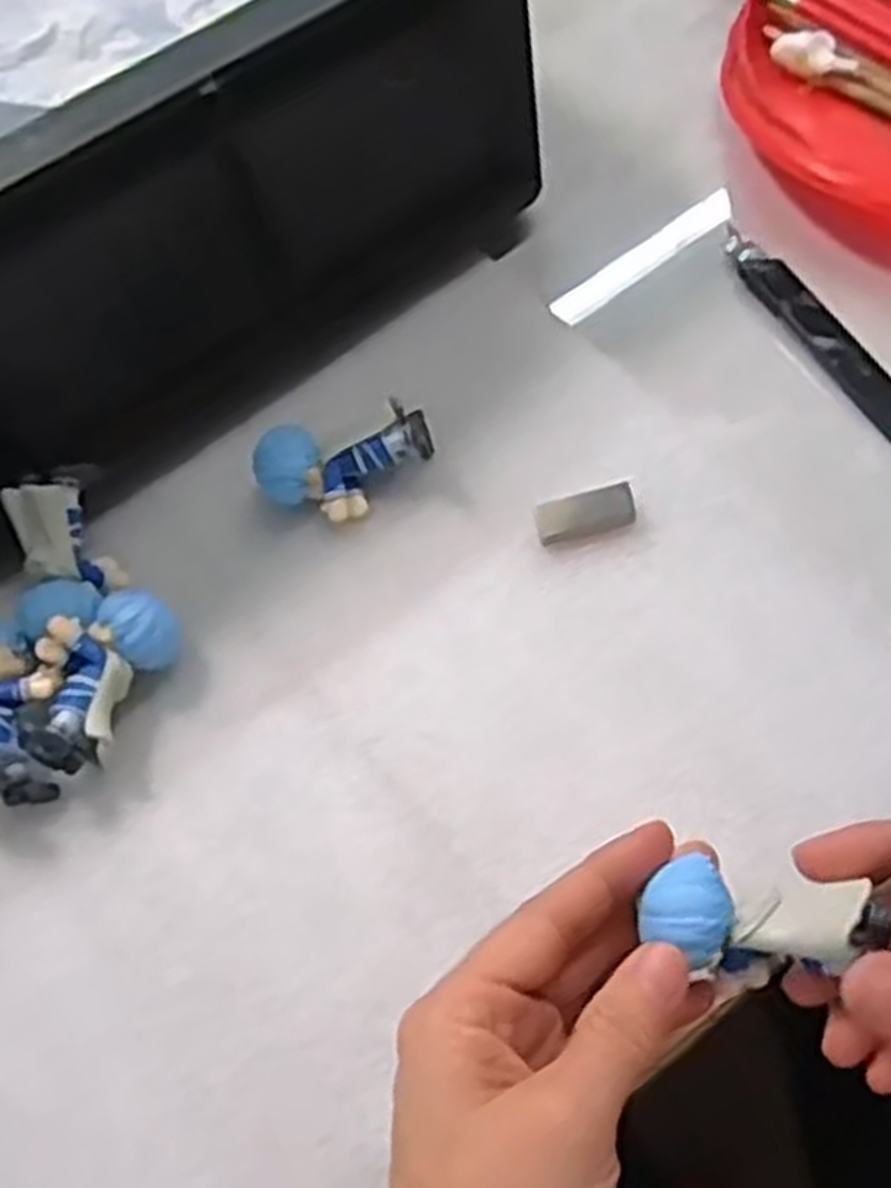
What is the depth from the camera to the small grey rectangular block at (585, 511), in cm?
38.6
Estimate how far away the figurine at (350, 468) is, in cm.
39.6
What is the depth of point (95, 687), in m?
0.352
